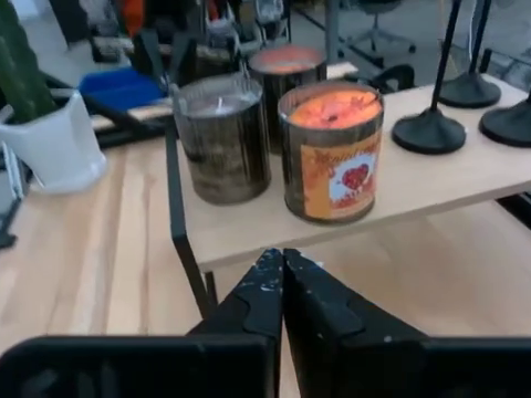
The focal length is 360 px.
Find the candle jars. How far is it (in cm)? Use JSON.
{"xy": [332, 155], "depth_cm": 24.7}
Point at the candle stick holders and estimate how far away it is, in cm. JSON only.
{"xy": [431, 131], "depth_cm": 34.3}
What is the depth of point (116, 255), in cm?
50.2
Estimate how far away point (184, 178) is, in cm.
36.9
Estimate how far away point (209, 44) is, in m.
0.474
